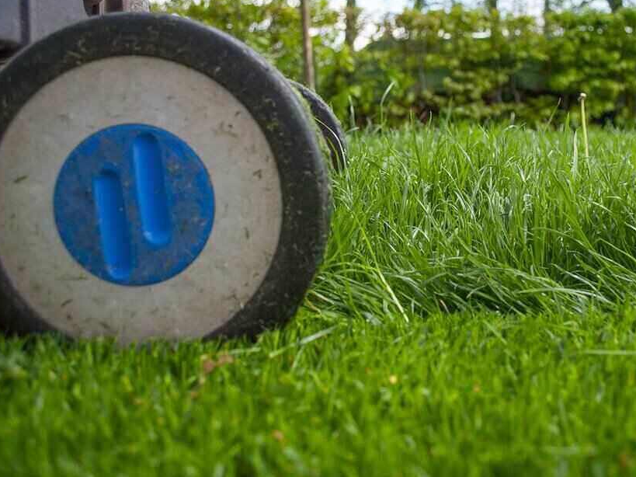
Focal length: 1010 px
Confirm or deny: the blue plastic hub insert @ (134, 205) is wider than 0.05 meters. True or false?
True.
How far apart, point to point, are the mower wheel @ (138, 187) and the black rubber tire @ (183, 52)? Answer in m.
Approximately 0.076 meters.
